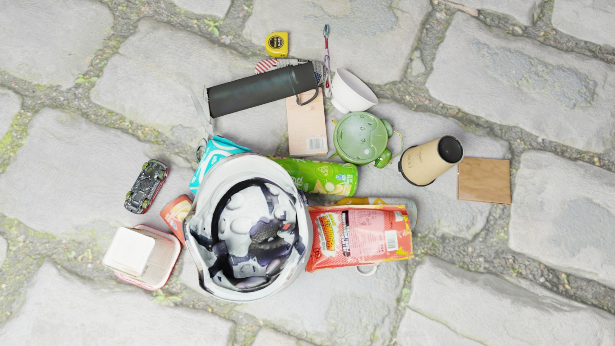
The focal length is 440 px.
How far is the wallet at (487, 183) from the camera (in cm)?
96.3
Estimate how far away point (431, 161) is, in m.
0.87
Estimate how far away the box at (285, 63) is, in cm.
101.1
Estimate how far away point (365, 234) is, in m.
0.81
